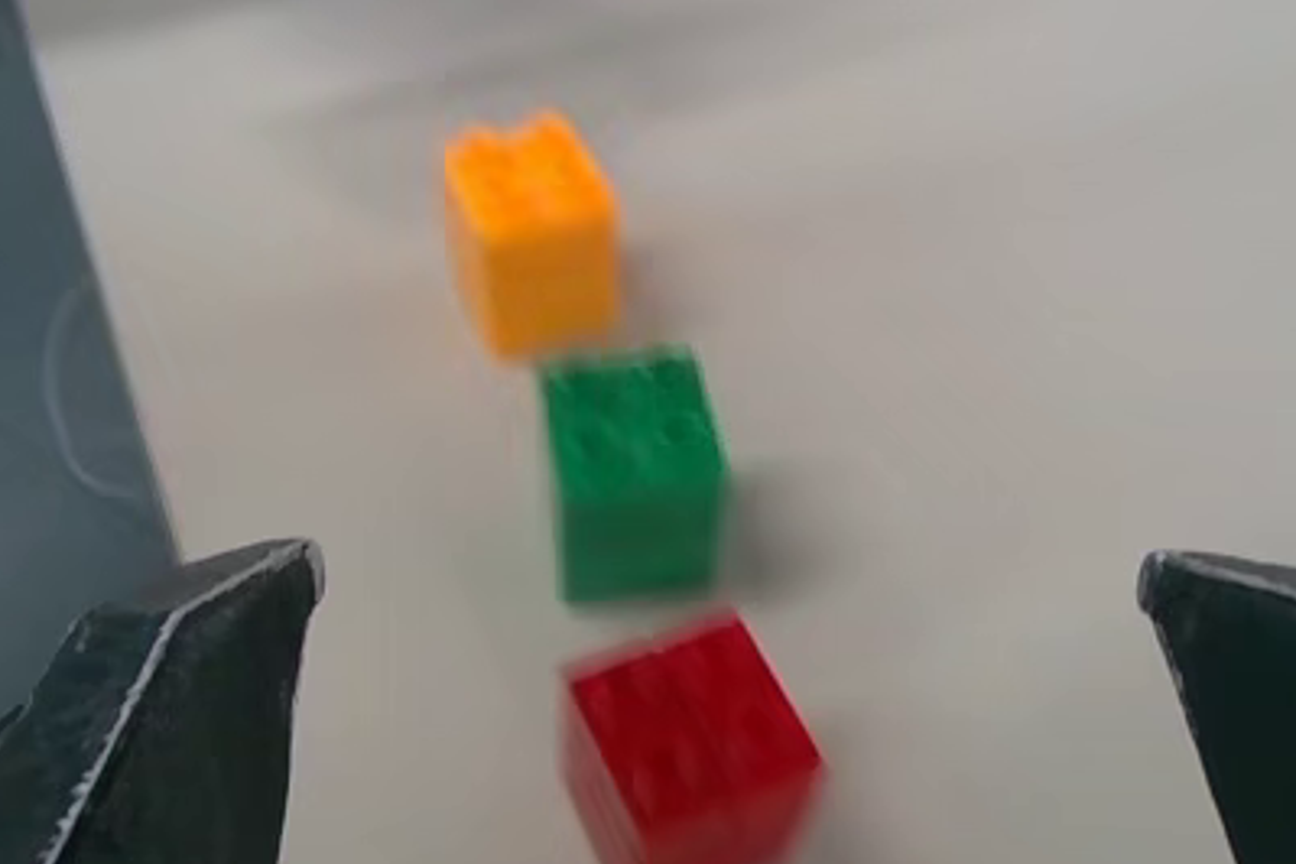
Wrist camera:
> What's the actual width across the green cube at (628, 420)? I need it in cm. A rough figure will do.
Just about 3 centimeters.
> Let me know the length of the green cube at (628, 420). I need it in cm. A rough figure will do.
Estimated 5 centimeters.
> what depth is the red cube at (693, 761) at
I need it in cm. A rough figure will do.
Estimated at 20 centimeters.
